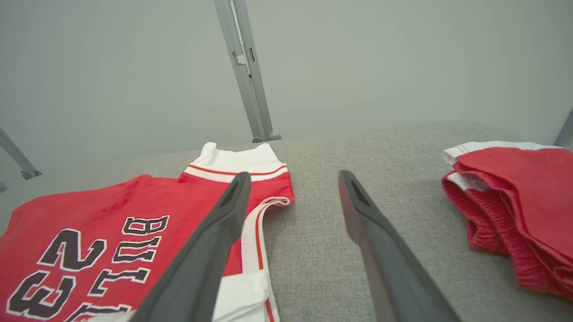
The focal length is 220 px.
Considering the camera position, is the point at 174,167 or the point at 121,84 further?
the point at 121,84

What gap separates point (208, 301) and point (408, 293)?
0.06 metres

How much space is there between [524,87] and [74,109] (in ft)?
4.64

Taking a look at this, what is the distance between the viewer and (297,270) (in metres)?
0.19

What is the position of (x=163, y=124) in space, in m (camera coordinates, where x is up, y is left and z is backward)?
(0.122, 0.411, -0.739)

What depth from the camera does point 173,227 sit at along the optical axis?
24.4 cm

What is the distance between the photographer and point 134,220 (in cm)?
26.6

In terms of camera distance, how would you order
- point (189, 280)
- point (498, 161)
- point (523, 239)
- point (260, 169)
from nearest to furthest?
point (189, 280), point (523, 239), point (498, 161), point (260, 169)

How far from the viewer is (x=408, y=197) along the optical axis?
23.8 cm

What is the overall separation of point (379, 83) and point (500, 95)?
0.35 metres

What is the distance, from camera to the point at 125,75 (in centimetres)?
65.8

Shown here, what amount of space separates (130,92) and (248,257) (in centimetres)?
73.6

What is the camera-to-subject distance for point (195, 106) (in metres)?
0.70

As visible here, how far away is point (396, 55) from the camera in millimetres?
581

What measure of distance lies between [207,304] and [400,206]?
0.722ft

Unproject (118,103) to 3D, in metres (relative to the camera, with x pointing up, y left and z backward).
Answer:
(0.186, 0.545, -0.710)

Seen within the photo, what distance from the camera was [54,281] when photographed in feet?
0.70

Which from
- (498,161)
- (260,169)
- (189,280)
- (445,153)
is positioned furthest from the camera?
(260,169)

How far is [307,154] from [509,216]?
0.24 metres

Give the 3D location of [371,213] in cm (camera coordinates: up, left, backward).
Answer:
(-2.0, -3.1, -8.0)

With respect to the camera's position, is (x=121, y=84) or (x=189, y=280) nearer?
(x=189, y=280)

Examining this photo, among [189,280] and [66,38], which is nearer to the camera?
[189,280]

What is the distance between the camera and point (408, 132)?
0.37 m
